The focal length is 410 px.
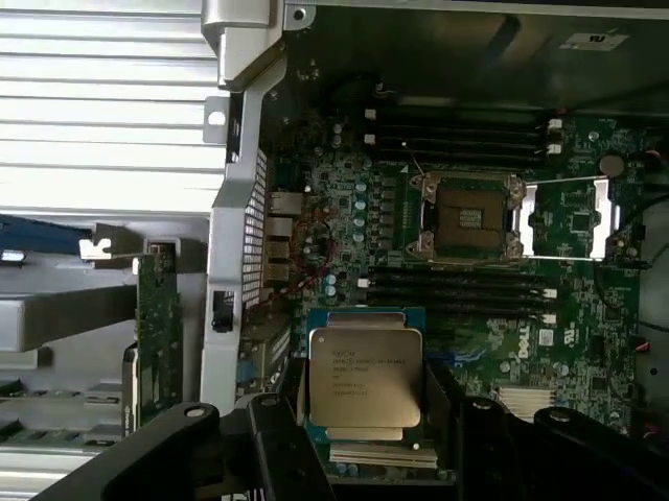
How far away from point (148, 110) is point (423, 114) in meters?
0.243

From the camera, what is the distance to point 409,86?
0.321 m

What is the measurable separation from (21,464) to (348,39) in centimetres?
41.8

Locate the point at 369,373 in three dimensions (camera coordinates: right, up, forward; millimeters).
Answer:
(12, -39, 137)

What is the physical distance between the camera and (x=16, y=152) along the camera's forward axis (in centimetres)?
37.0

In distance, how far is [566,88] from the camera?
301 mm

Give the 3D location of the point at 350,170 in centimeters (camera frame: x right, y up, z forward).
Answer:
(1.4, 7.2, 35.0)

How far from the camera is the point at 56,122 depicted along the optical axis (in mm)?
369

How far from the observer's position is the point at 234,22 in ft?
0.651

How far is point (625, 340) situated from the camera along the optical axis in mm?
341

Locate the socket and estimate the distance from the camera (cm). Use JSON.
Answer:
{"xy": [467, 217], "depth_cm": 34.3}

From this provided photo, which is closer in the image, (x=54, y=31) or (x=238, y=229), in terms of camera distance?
(x=238, y=229)

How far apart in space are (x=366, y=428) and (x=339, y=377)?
0.74 inches

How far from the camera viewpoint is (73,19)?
1.216 feet

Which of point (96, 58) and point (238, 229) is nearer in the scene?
point (238, 229)

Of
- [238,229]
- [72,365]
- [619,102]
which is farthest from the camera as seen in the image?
[72,365]

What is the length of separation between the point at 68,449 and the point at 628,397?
469mm

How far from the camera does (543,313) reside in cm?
33.9

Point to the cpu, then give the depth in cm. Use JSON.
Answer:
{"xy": [364, 381], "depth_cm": 13.7}
